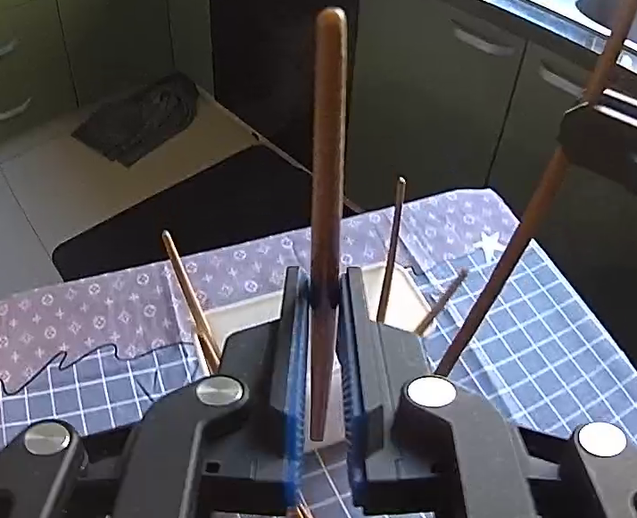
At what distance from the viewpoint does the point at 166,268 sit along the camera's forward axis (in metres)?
0.553

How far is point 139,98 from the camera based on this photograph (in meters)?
1.902

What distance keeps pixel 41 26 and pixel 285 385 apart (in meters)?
1.765

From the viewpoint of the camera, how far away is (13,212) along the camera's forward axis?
153.9cm

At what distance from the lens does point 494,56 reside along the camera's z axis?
91.2cm

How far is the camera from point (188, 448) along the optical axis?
2.86 inches

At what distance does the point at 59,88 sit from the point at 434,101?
1.283 meters

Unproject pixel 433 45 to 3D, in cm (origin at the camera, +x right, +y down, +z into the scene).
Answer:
(22.8, -41.4, 100.3)

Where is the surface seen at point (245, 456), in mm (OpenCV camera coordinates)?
(-11, 30, 77)

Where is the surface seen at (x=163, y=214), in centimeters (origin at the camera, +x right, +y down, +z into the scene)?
(-45.5, -12.1, 157.1)

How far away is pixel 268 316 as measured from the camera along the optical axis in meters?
0.348

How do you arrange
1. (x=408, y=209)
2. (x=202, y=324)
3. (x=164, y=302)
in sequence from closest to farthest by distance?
(x=202, y=324)
(x=164, y=302)
(x=408, y=209)

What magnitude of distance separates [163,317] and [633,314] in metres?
0.895

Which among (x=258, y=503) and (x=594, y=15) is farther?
(x=594, y=15)

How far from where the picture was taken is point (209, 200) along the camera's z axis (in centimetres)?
161.4

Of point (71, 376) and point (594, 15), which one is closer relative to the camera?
point (71, 376)

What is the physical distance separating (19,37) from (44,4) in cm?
13.3

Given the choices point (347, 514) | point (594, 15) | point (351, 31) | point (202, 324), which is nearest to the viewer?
point (202, 324)

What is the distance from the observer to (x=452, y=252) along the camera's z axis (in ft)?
1.924

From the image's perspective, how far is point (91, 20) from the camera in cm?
156.1

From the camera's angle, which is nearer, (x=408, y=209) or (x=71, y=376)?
(x=71, y=376)

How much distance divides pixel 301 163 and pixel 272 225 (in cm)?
23.1

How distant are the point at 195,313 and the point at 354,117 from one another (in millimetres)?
1076
